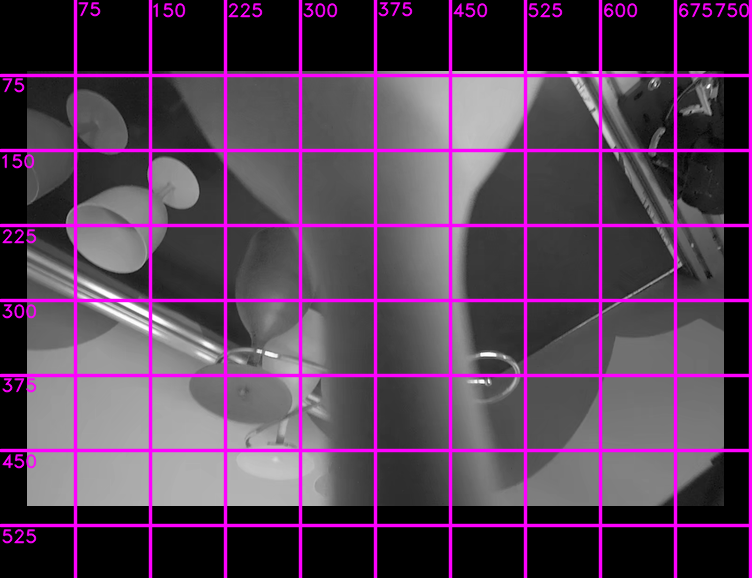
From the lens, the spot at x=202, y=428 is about 54.8 centimetres away.
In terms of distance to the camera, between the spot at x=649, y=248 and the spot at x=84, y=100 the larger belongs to the spot at x=649, y=248.
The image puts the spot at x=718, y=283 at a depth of 61.6 centimetres.
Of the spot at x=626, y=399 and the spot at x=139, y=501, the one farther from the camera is the spot at x=626, y=399.
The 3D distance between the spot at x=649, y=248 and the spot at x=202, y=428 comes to 85.4 centimetres.
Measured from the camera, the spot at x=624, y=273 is 61.4 centimetres away.
